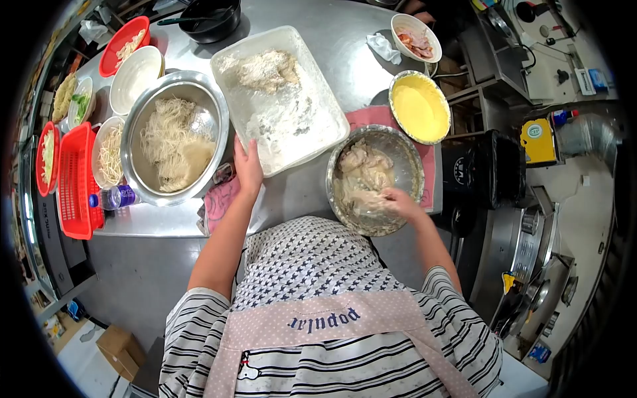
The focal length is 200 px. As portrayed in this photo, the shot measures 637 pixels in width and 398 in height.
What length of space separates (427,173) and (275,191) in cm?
50.4

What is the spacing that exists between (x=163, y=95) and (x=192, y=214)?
0.358 meters

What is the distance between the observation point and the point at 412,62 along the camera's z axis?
596mm

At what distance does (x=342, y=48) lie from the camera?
1.846ft

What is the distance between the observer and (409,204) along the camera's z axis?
1.464 feet

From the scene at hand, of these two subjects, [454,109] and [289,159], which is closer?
[289,159]

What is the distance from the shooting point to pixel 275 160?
52.5 cm

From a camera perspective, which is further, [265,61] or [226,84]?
[226,84]

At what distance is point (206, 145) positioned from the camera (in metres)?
0.466

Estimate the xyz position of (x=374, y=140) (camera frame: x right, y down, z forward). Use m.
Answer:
(0.157, -0.146, 0.560)

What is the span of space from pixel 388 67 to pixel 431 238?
0.564 m

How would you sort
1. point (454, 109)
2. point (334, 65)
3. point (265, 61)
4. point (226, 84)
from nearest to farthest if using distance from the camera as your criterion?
point (265, 61) → point (226, 84) → point (334, 65) → point (454, 109)

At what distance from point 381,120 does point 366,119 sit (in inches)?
2.06

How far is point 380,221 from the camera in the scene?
1.852 ft

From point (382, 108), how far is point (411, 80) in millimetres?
143

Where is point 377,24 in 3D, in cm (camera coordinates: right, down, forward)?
(22.1, -63.6, 56.5)

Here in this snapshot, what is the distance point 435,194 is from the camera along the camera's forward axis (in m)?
0.654

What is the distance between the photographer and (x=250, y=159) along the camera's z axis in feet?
1.352

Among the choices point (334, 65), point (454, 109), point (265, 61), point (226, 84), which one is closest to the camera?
point (265, 61)

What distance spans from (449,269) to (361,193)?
291 mm

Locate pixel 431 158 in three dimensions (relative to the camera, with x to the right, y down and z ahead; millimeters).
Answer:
(391, -112, 634)

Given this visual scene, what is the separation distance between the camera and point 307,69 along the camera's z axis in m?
0.504

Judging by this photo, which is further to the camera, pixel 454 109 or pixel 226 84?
pixel 454 109
